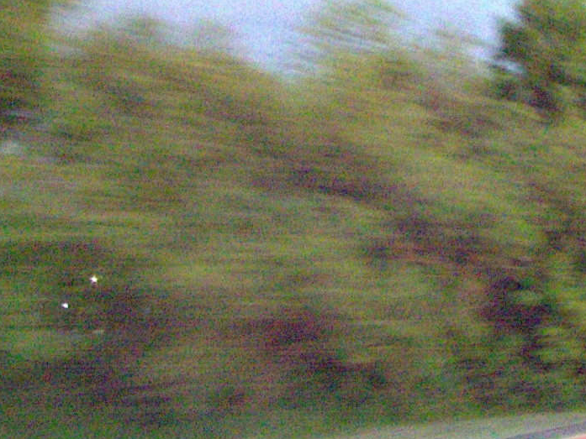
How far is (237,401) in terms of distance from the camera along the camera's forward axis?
47.4 ft

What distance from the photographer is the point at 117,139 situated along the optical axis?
13.1 m

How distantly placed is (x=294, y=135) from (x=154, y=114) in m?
2.41

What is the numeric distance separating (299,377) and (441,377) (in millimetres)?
2596

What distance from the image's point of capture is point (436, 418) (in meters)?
14.9

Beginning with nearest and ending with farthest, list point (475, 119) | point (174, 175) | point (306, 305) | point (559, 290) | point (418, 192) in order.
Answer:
point (306, 305) → point (418, 192) → point (174, 175) → point (559, 290) → point (475, 119)

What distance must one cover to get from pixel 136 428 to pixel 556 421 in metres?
6.90

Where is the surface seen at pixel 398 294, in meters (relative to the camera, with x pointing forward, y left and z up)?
(11.85, -1.50, -1.04)

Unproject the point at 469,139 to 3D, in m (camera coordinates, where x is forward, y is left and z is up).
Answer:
(17.12, -3.59, 1.55)

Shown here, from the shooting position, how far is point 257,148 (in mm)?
14479

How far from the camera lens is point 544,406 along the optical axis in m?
16.3

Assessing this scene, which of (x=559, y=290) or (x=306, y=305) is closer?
(x=306, y=305)

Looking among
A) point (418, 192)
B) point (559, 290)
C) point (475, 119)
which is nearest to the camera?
point (418, 192)

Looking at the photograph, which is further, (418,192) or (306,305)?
(418,192)

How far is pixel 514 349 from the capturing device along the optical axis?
16198mm

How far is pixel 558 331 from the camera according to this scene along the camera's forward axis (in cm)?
1517

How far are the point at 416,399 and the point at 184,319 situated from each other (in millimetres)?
5452

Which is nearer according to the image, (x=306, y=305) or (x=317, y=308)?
(x=306, y=305)

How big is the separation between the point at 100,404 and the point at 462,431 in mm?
6144

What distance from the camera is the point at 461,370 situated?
1529 centimetres

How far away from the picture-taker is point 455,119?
17.2 metres

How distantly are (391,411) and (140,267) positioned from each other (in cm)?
602

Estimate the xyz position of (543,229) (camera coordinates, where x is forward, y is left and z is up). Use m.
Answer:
(15.83, -4.75, -0.19)
